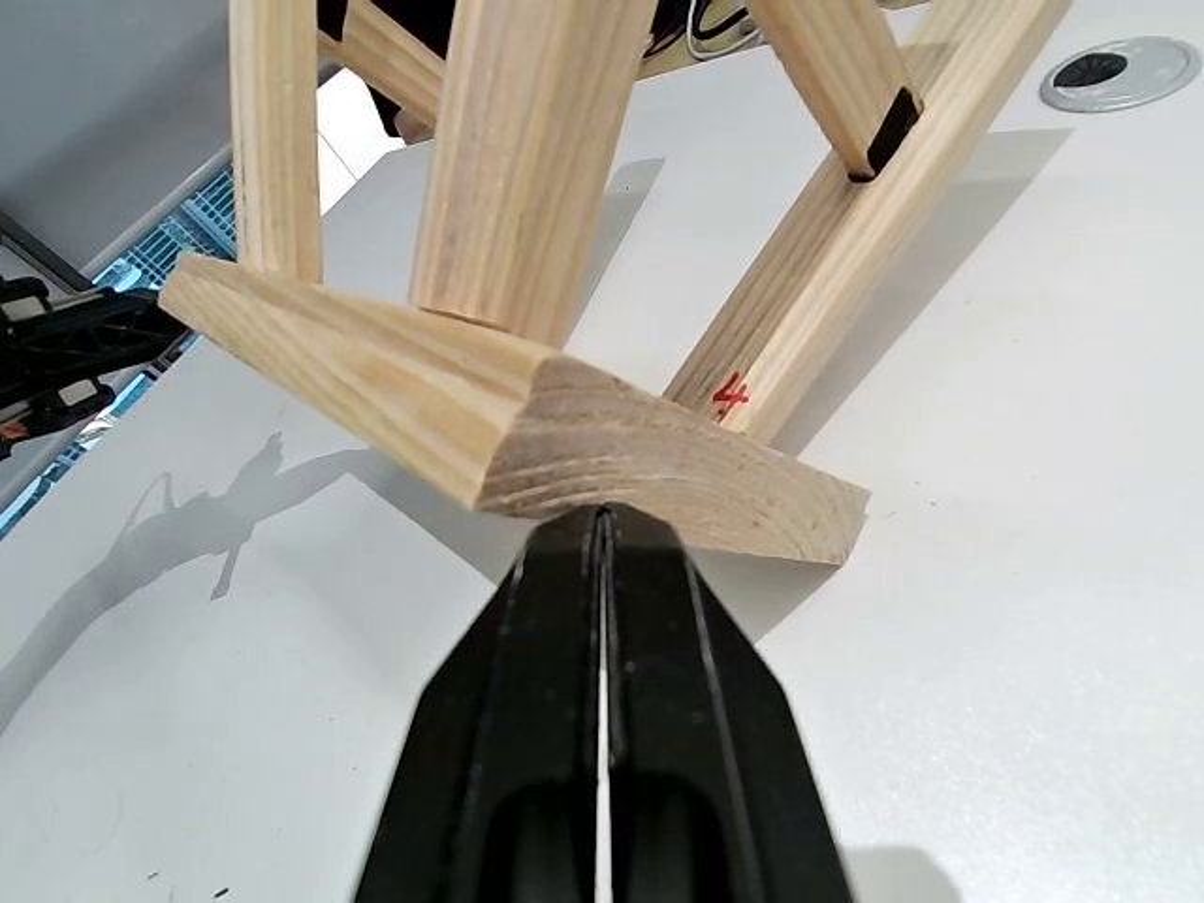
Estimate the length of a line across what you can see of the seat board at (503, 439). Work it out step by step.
Real size ≈ 2.9 cm
Edge pixels: (482, 511), (532, 341)
Size in the image = √((532 - 482)² + (511 - 341)²) = 177 px
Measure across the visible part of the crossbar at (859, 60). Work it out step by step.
Real size ≈ 3.1 cm
Edge pixels: (801, 96), (895, 39)
Size in the image = √((895 - 801)² + (96 - 39)²) = 110 px
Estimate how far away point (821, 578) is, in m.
0.180
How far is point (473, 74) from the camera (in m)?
0.101
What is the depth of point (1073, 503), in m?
0.160
